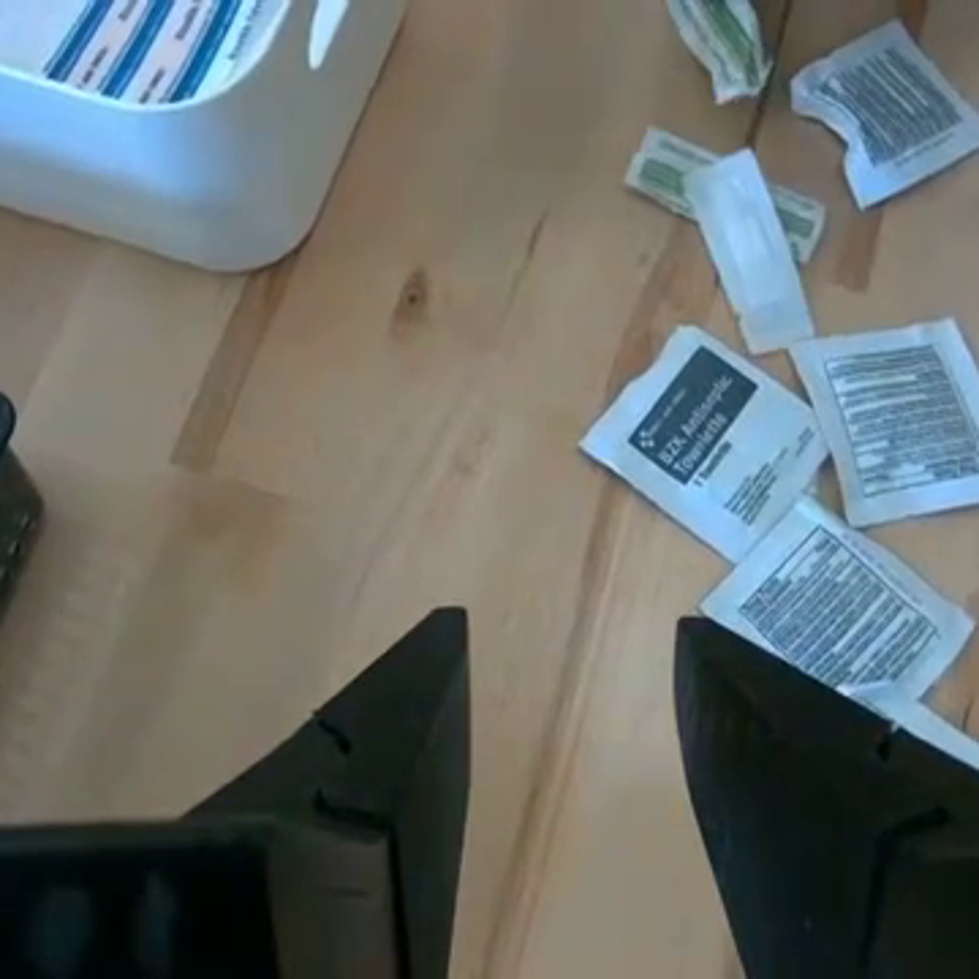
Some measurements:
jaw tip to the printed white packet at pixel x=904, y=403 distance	18.1cm
